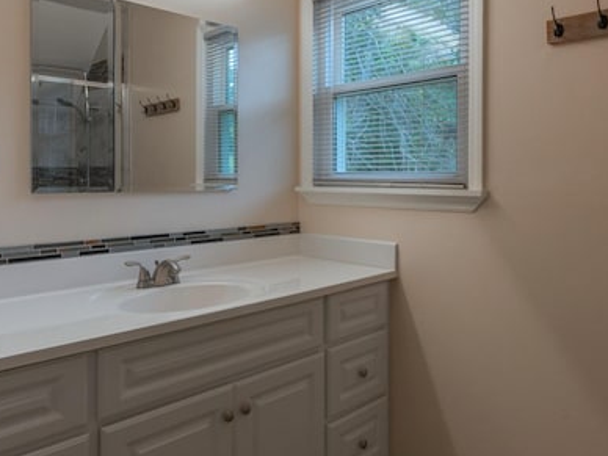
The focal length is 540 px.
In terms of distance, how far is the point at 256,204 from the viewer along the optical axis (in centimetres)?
224

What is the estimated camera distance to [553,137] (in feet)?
5.17

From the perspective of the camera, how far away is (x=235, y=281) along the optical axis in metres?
1.89

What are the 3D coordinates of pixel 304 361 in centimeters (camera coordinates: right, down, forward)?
(0, 42, 168)

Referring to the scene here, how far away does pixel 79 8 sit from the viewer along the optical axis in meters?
1.69

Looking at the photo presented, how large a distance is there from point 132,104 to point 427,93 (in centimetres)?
101

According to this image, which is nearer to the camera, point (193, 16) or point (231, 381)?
point (231, 381)

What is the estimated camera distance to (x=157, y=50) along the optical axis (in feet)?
6.14

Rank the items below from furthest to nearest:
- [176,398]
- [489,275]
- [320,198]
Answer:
[320,198], [489,275], [176,398]

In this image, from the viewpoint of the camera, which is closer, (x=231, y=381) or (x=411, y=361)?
(x=231, y=381)

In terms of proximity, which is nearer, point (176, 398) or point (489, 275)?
point (176, 398)

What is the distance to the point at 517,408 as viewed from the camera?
1.68 metres

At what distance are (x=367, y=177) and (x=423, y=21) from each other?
23.6 inches

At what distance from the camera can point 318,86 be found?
2293 millimetres

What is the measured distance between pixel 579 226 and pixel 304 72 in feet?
4.24

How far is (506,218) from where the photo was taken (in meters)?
1.70

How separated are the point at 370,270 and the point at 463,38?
864mm

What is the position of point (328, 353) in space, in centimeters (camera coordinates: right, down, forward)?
(8, 41, 177)

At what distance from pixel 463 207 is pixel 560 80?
474 millimetres

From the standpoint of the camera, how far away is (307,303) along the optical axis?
1.69 meters

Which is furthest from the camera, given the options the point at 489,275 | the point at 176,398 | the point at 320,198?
the point at 320,198

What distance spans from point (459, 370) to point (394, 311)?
33 centimetres

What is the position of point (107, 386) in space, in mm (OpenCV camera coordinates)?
(-444, 359, 1227)
